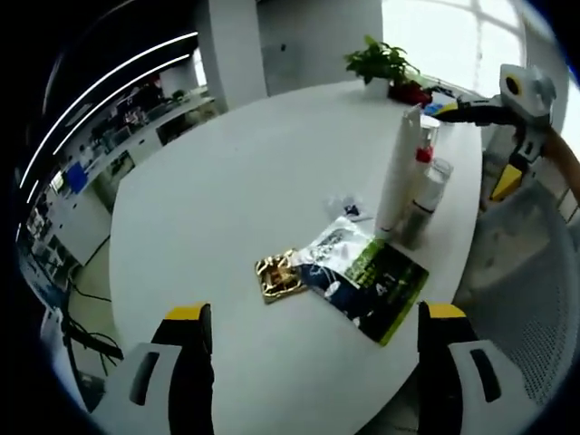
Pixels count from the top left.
- the red collar seen at (424, 153) distance from lens (inches): 7.2
- the capped bottle seen at (428, 184)-to-white table seen at (236, 181) depth gap (inches): 8.6
- viewer distance to the gold packet seen at (278, 275) (inches): 9.5
- the tall white tube seen at (398, 170) range from camera (inches): 6.5
